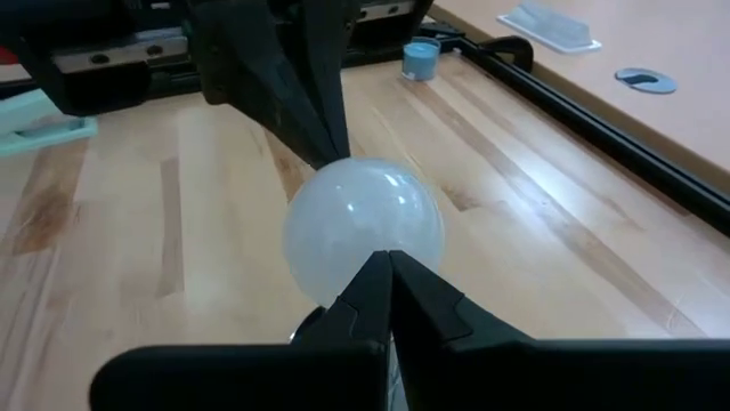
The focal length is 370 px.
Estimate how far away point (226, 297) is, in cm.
26.3
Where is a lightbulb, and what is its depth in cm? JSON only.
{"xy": [363, 209], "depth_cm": 12.5}
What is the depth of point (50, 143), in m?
0.392
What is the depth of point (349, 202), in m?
0.126
